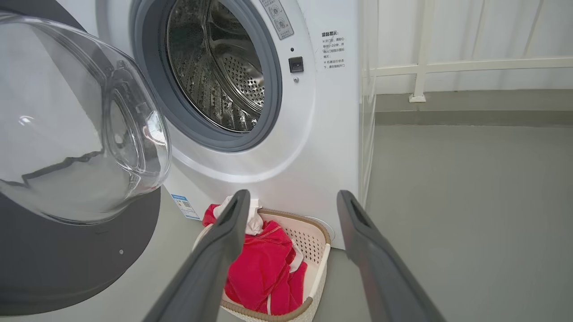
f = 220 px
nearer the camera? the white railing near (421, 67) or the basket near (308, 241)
The basket
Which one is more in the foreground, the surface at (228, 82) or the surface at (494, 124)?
The surface at (228, 82)
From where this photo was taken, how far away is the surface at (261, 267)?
50 centimeters
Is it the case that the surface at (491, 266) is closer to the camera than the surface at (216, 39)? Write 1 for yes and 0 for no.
1
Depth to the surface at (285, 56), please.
36 centimeters
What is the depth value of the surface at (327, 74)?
33 centimeters
